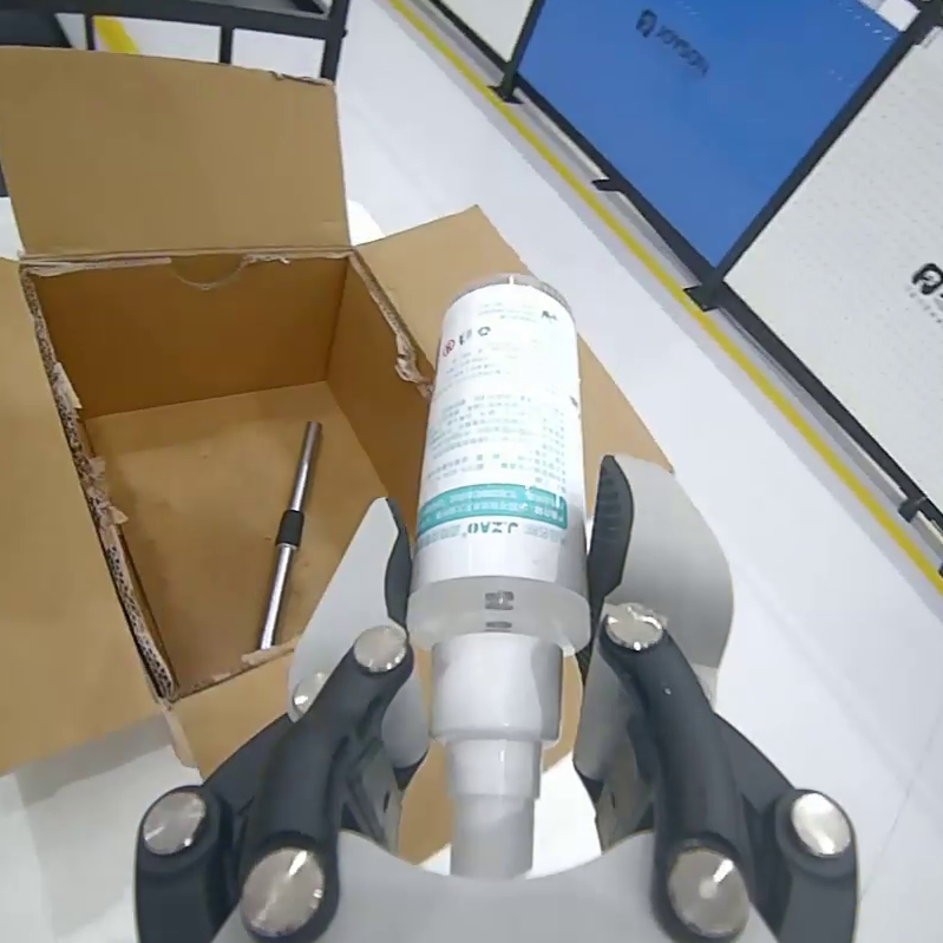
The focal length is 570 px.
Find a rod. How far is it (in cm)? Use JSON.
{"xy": [289, 531], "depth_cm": 47.0}
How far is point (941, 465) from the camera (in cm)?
201.0
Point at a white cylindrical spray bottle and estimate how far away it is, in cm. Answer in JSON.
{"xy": [499, 541], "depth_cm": 10.4}
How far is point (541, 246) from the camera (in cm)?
207.7
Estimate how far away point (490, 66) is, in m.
2.810
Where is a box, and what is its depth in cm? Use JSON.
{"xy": [38, 471], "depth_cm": 27.6}
